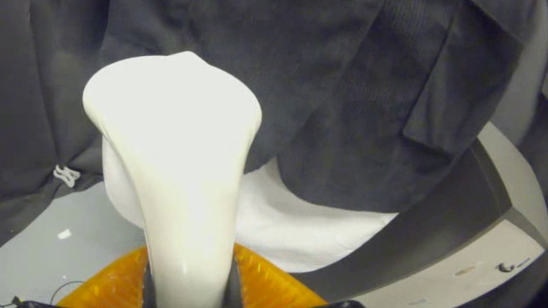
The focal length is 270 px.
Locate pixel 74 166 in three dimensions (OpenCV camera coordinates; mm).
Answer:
(-273, 24, 302)

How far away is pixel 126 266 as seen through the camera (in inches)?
3.87

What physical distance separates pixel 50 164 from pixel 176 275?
32.2 centimetres

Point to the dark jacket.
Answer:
(255, 0)

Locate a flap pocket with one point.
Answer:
(456, 84)

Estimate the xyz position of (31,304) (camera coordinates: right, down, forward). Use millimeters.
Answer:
(-68, 58, 44)

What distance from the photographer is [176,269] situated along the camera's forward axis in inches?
3.84

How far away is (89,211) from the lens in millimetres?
286

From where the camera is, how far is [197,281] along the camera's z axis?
9.7 centimetres

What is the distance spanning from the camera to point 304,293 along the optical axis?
0.09 meters

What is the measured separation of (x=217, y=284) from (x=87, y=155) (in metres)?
0.31

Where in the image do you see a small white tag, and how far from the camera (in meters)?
(66, 175), 0.290 meters

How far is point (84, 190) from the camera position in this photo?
0.31m

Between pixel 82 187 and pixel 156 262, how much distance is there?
295 mm

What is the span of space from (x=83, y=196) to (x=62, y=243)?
0.09 meters

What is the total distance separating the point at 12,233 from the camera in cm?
20.2

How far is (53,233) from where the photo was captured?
23.5cm

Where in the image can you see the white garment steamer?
(180, 167)
